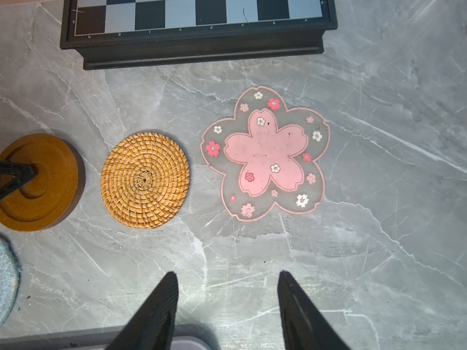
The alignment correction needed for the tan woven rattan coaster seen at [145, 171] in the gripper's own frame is 3.7 in left and 0.8 in down.
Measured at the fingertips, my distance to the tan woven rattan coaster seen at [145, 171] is 6.9 in.
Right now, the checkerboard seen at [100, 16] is 11.7 in from the gripper tips.
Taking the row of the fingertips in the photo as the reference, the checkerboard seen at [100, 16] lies above it.
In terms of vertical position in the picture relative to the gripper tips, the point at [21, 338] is further down.
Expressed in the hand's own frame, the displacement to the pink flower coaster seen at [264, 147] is 1.9 in right, 0.1 in up and 6.3 in forward.
